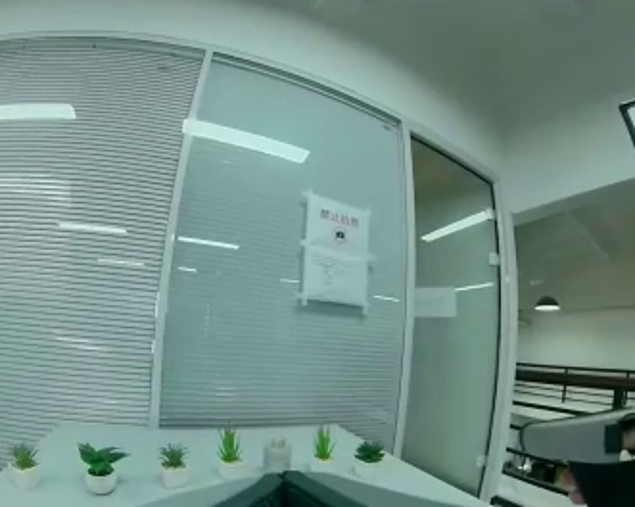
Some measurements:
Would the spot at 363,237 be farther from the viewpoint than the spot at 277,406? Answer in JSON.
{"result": true}
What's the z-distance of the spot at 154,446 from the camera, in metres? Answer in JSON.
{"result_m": 0.582}
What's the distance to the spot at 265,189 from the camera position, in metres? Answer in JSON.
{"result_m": 1.209}
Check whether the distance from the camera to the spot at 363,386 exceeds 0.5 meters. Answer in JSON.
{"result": true}
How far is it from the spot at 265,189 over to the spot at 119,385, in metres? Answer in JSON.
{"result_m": 0.935}
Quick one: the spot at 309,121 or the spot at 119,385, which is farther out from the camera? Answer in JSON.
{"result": "spot at 309,121"}
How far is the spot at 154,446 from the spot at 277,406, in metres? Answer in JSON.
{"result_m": 0.509}
